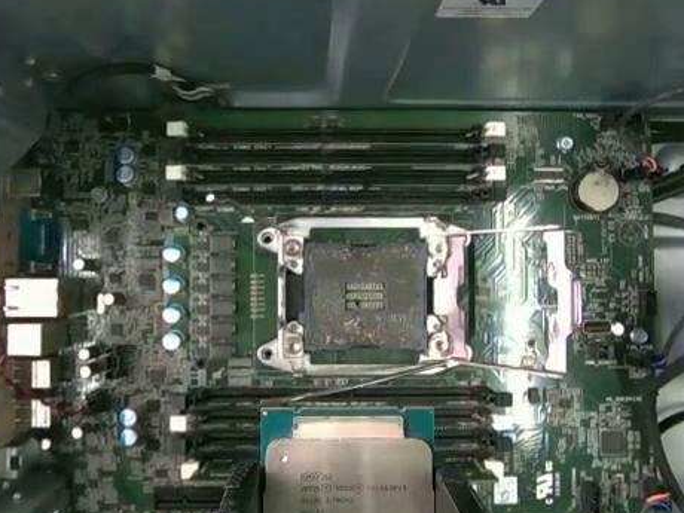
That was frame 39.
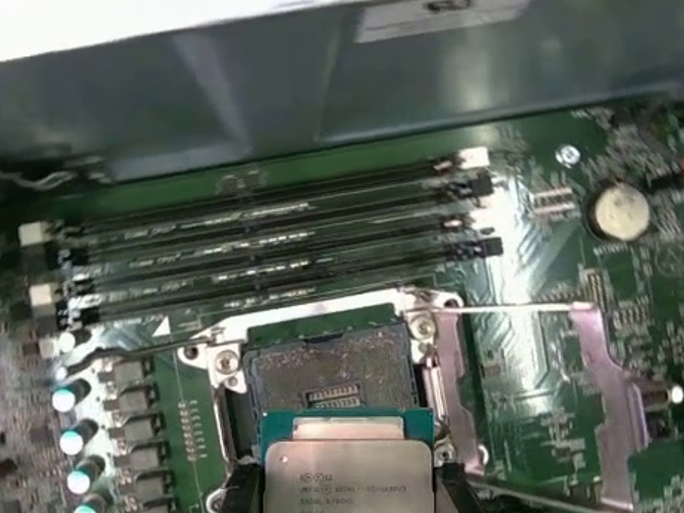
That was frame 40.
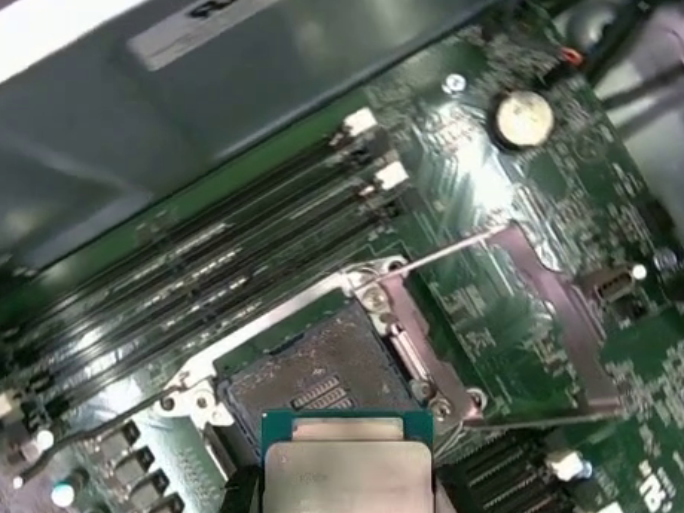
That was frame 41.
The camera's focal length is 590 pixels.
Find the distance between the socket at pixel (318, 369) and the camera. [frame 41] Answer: approximately 20.8 cm
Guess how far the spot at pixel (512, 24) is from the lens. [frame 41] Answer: approximately 21.7 cm
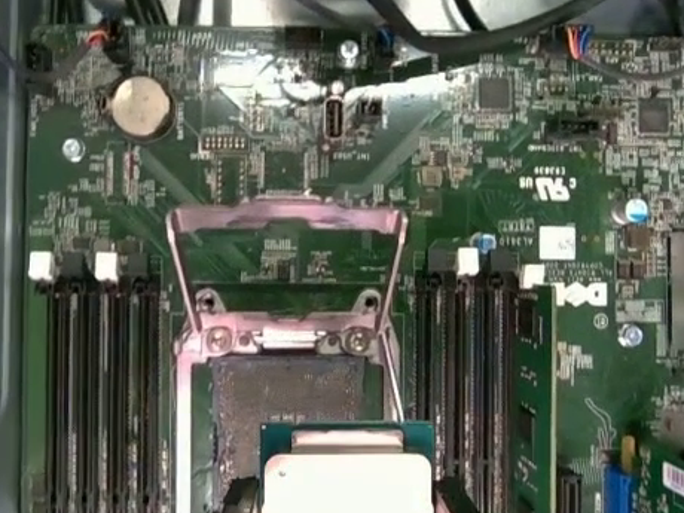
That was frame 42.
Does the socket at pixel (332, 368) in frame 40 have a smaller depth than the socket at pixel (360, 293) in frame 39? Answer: yep
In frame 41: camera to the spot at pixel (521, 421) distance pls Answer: approximately 21.8 cm
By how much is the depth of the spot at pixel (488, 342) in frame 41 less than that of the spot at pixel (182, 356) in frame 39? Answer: 6.4 cm
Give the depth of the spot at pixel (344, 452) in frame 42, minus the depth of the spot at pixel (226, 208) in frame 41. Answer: -5.5 cm
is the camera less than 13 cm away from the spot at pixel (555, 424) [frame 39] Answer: nope
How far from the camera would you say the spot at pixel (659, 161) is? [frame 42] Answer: approximately 21.6 cm
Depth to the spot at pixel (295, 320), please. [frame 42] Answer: approximately 19.1 cm
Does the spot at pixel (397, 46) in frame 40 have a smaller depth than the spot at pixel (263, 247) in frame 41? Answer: yep
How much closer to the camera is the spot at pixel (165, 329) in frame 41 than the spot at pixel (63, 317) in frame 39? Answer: 5.8 cm
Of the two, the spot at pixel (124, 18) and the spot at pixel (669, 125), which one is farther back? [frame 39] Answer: the spot at pixel (669, 125)
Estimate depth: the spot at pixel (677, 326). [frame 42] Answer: approximately 21.2 cm
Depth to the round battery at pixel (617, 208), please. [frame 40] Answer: approximately 21.6 cm
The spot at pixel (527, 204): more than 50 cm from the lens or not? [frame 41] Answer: nope
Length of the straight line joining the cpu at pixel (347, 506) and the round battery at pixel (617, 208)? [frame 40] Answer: approximately 14.2 cm
